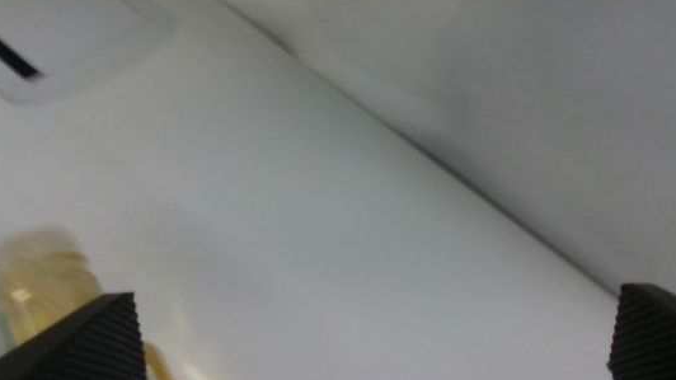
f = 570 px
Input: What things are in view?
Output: A blurry yellowish-brown object, a pale item with a dark strip, a white surface, a grey surface beyond it, and two dark ridged gripper fingers.
Input: Find the real distance, not the image one, between the spot at [217, 301] and the spot at [447, 252].
Output: 15.4cm
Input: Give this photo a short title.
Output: Gripper over a mostly bare white surface
Input: Depth order question: does the spot at [317, 89] come after the point seen at [40, 284] going away from the camera? (Y/N)
Output: Y
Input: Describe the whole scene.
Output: A mostly empty white surface fills the middle of a blurry view, with a dark line running diagonally along its edge beside a grey surface. A yellowish-brown object sits at the lower left, and a pale item with a dark strip is at the upper left. Dark ridged gripper fingers show in the bottom corners.
Input: Distance of the spot at [317, 89] relative to the point seen at [40, 284]?
Output: 22.5cm
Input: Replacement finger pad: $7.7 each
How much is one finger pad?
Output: $7.7
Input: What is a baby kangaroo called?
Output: A joey
Input: Tell me the distance from the camera to the spot at [447, 252].
Output: 38.0cm
